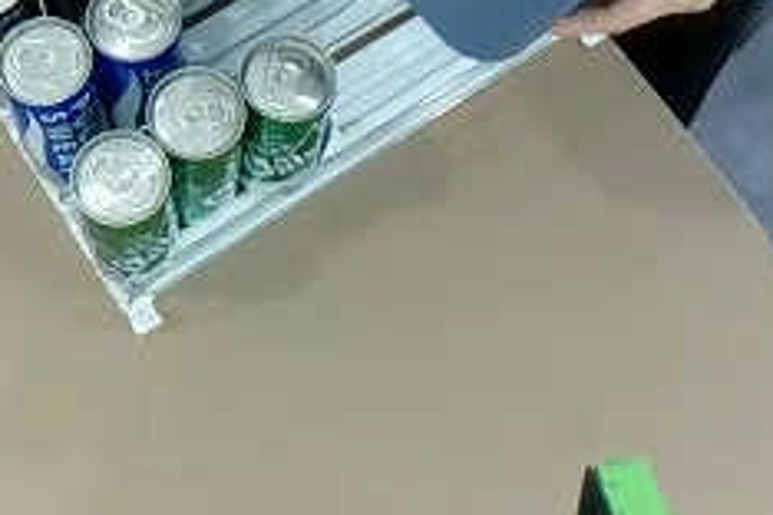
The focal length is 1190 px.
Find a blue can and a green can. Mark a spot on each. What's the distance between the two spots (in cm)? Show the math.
Blue can: pixel (47, 64), depth ≈ 62.7 cm
Green can: pixel (120, 173), depth ≈ 60.7 cm
Difference in the image plane ≈ 7.1 cm
Depth difference = 62.7 − 60.7 = 2.0 cm
Total distance = √(difference in the image plane² + depth difference²) = √(7.1² + 2.0²) = 7.4 cm
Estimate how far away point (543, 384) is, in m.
0.710
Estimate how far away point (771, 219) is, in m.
1.690
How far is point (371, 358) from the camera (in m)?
0.715
